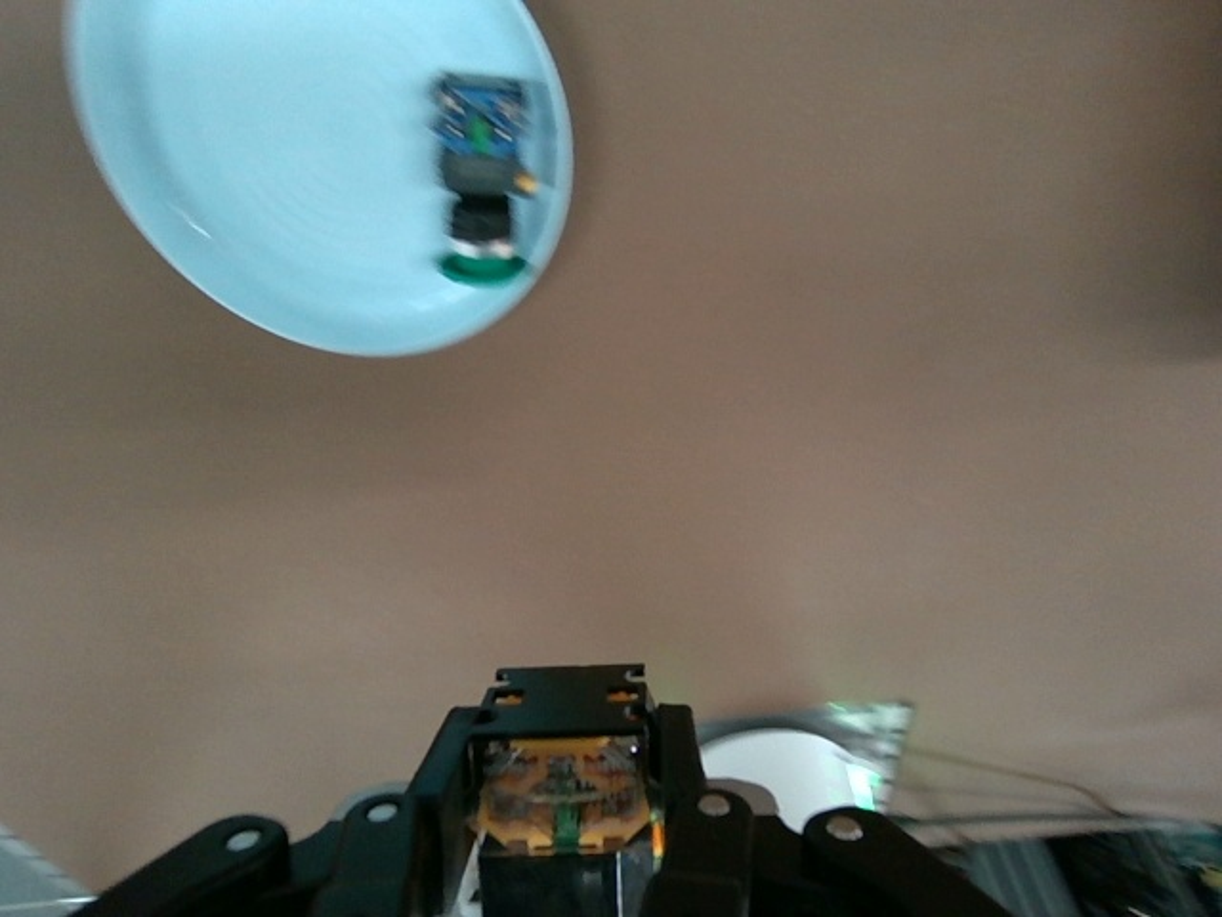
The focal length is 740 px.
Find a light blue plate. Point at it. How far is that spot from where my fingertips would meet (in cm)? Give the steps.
Where the fingertips would meet: at (570, 746), depth ≈ 16.4 cm
Light blue plate: at (249, 190), depth ≈ 31.5 cm
Forward = object depth − fingertip depth = 31.5 − 16.4 = 15.1 cm
Right of the fingertips ≈ -14.8 cm
Down from the fingertips ≈ -18.1 cm
Distance = √(forward² + right² + down²) = √(15.1² + (-14.8)² + (-18.1)²) = 27.8 cm
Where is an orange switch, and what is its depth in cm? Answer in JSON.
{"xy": [568, 799], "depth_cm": 13.1}
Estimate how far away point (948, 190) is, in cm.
33.2
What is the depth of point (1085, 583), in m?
0.500
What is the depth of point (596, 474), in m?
0.423
